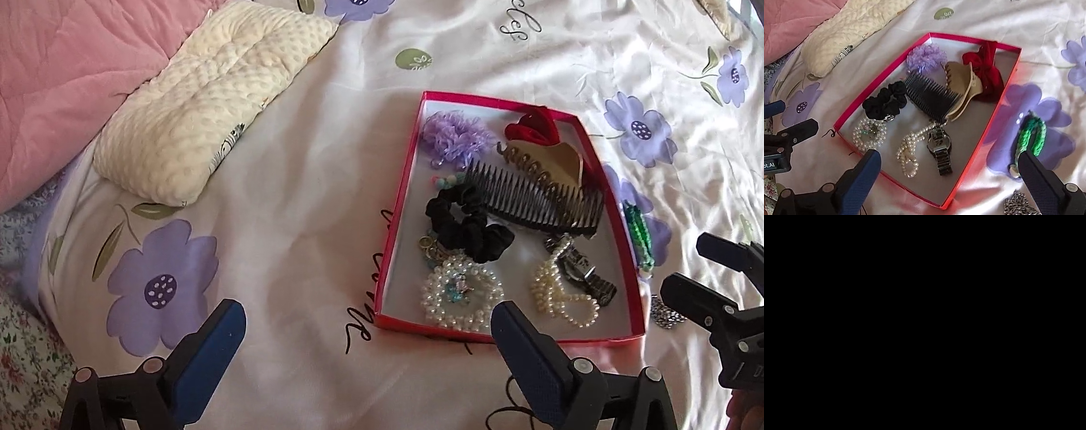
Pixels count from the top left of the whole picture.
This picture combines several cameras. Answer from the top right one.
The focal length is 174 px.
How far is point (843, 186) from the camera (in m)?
0.065
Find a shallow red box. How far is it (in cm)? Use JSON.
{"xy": [972, 41], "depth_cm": 33.8}
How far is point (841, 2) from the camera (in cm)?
49.0
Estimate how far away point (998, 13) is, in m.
0.376
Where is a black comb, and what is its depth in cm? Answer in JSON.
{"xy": [930, 97], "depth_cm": 24.9}
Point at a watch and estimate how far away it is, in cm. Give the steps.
Location: (941, 148)
Edges: (929, 151), (951, 151)
Size in the image = 951 − 929 = 22 px
Actual size ≈ 2.7 cm
Depth = focal length × actual size ÷ size in the image = 174 × 2.7 ÷ 22 = 21.4 cm
